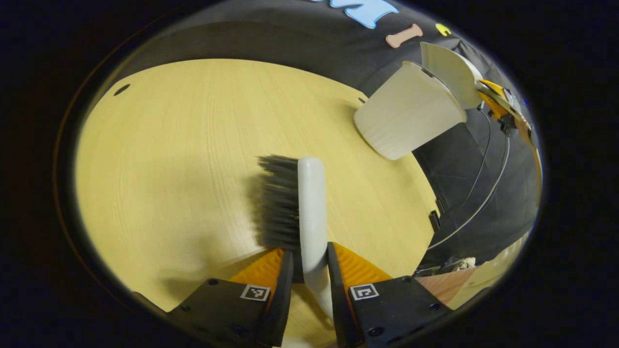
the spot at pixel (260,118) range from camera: 0.232 metres
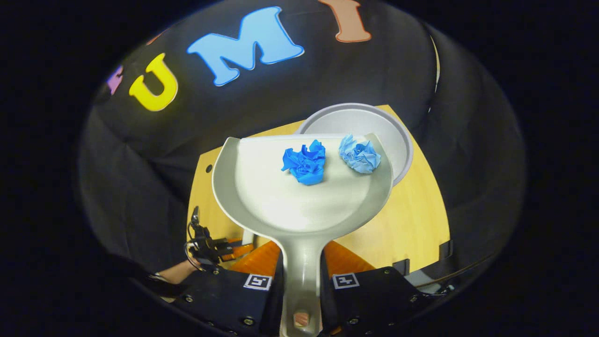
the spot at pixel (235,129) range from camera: 0.628 metres
